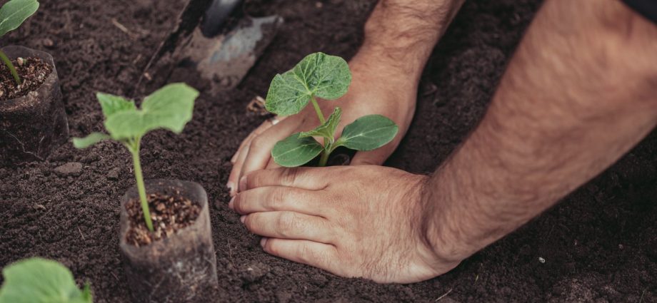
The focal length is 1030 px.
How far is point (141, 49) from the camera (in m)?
1.142
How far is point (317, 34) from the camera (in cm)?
120.6
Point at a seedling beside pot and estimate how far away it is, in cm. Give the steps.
Pixel: (326, 88)
Endpoints: (278, 74), (370, 150)
Apparent size = √((370 − 278)² + (150 − 74)²) = 119 px
Real size ≈ 10.5 cm
Distance = focal length × real size / apparent size = 1030 × 10.5 / 119 = 90.9 cm
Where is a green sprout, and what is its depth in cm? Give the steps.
Pixel: (143, 122)
Endpoints: (84, 147), (180, 83)
Apparent size = √((180 − 84)² + (147 − 83)²) = 115 px
Real size ≈ 7.9 cm
Distance = focal length × real size / apparent size = 1030 × 7.9 / 115 = 70.8 cm
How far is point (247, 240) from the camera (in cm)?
93.0
